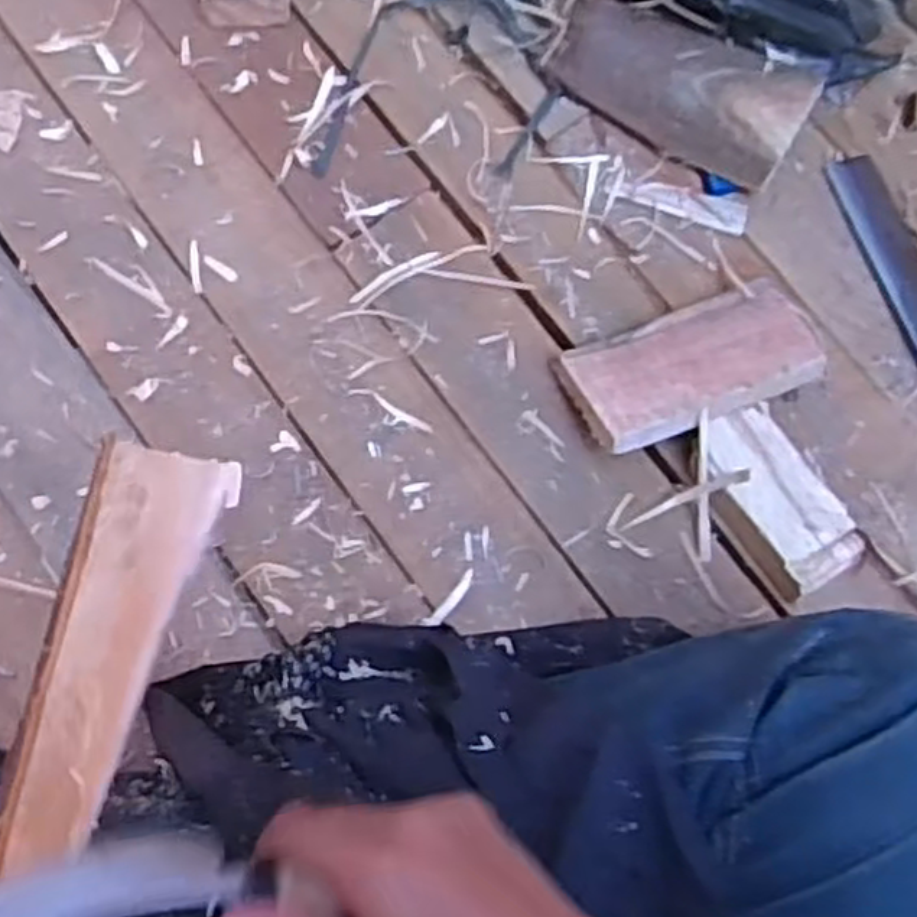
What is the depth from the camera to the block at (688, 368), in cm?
65.1
